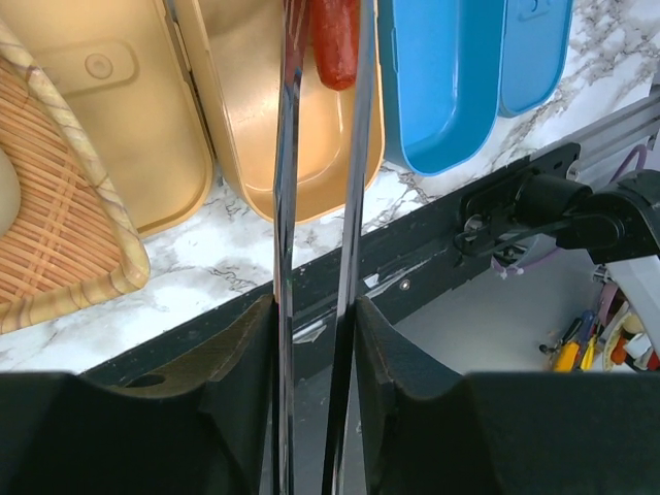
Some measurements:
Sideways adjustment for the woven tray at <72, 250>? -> left 11.7 centimeters
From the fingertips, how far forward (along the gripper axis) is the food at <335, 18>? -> around 16.8 centimeters
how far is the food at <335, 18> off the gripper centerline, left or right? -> right 0.8 centimeters
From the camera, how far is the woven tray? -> around 19.0 centimeters
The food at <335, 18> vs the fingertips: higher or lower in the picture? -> higher
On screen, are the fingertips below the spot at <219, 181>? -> yes
